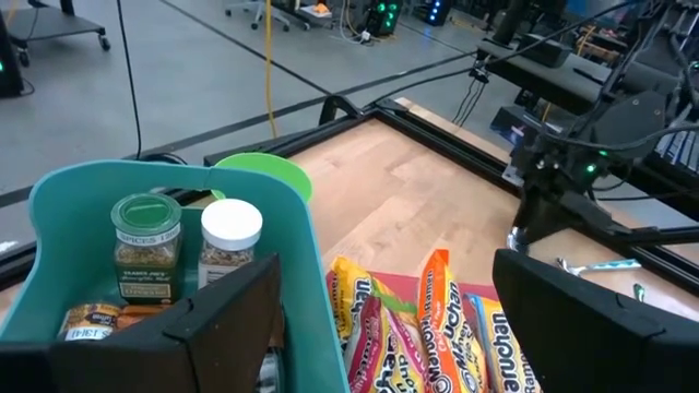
The left/right gap between the gripper fingers and the teal bin at x=76, y=194 measures 21.2 centimeters left.
The depth of the teal bin at x=76, y=194 is 25.6 centimeters.
